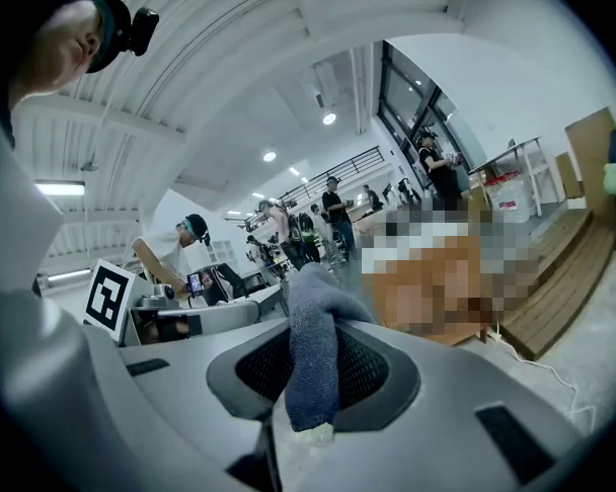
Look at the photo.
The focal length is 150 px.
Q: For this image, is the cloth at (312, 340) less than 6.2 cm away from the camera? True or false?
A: false
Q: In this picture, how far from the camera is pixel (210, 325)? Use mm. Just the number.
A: 121
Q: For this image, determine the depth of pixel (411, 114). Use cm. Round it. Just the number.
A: 287
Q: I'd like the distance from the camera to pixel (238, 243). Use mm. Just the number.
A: 4772
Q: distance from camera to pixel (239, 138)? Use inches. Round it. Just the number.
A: 196
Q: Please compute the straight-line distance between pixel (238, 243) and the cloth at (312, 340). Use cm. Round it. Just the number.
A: 521
